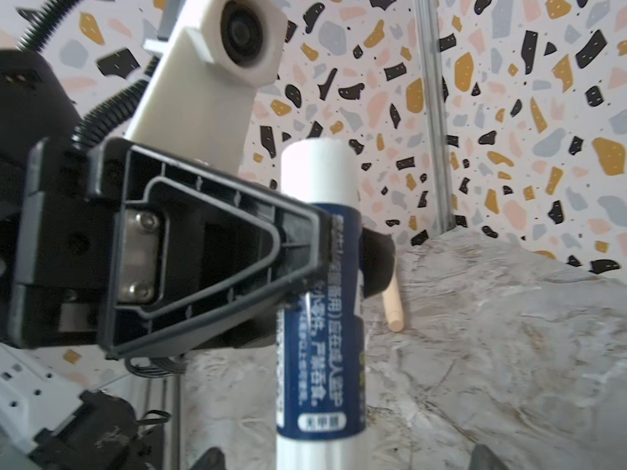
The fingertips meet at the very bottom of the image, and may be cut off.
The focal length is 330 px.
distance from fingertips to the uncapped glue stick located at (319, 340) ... 4 cm
